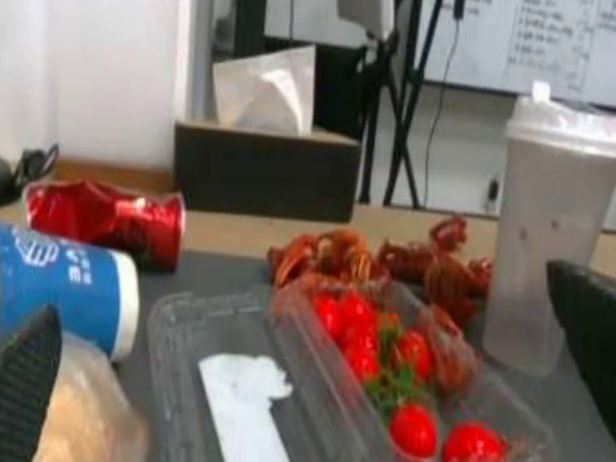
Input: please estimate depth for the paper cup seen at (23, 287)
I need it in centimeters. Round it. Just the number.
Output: 31
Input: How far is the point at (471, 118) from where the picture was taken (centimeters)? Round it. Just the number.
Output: 288
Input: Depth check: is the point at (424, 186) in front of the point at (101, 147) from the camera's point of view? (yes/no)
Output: no
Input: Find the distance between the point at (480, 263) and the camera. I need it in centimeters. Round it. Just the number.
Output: 60
